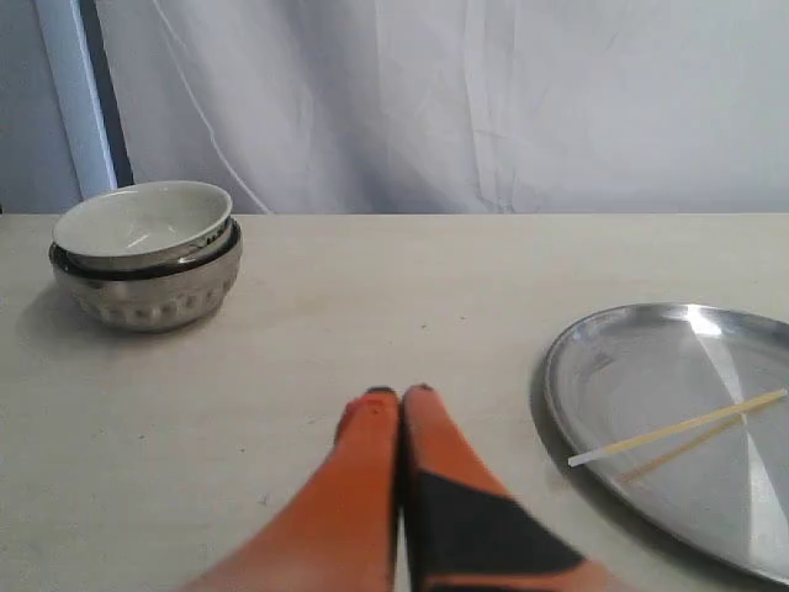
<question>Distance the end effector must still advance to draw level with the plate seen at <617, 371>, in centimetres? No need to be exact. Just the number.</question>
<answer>30</answer>
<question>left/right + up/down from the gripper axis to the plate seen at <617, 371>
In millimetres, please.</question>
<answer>right: 164 / down: 158</answer>
